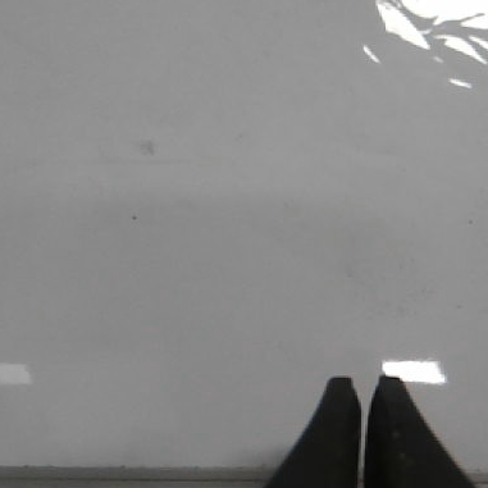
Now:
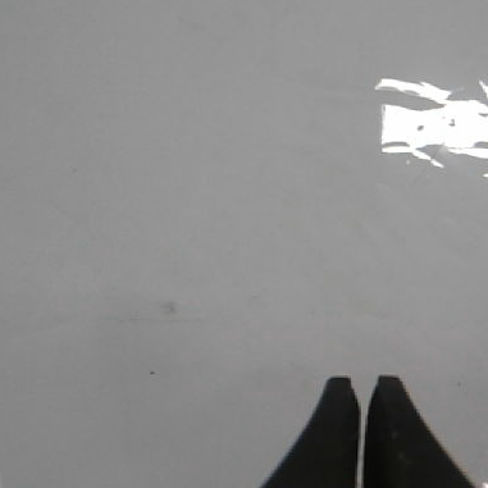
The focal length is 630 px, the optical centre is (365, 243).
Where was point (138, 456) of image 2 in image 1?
[133, 293]
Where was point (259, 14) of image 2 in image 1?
out of view
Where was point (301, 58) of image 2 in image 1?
out of view
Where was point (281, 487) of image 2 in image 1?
on the gripper
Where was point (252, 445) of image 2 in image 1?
[253, 279]
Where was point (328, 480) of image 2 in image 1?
on the gripper
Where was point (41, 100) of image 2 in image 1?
out of view
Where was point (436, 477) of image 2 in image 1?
on the gripper
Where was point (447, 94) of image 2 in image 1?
out of view
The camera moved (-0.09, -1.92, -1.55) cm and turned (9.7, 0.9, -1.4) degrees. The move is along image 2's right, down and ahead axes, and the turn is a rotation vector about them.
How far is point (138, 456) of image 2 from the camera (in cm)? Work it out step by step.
Match in image 1: (133, 293)
Lens distortion: small
Without the rotation = (133, 293) rotated by (-9.7, -0.9, 1.4) degrees = (113, 397)
Disparity in y = 397 - 456 = -59 px
Pixels from centre = 397 - 243 = 154 px
Depth = (focal length × move down - pixels from centre × move ahead) / disparity = (630 × (-1.92) - 154 × (-1.55)) / (-59) = (-1209.6 - (-238.7)) / (-59) = -970.9 / (-59) = 16.5 cm
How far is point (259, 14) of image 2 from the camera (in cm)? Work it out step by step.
Match in image 1: out of view, so can't triangulate
Depth ≈ 19.4 cm
